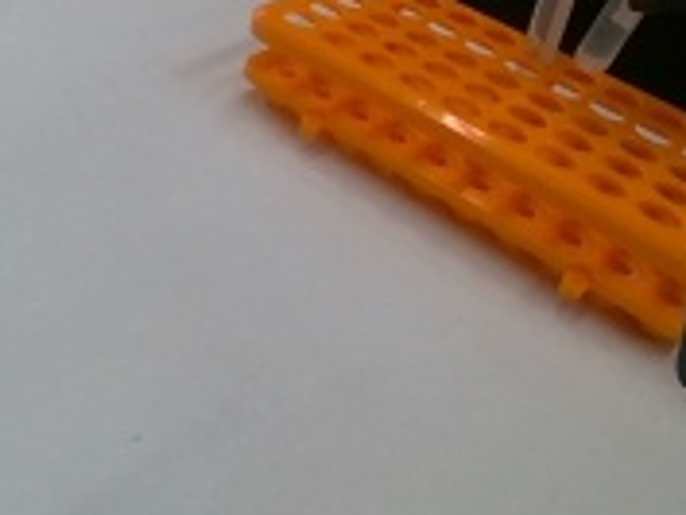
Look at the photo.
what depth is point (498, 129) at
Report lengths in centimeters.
38 cm
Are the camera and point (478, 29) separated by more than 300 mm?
Yes
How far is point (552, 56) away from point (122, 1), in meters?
0.24 m
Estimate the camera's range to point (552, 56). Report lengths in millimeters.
438 mm
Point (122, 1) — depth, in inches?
19 in
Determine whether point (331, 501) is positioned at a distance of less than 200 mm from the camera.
No
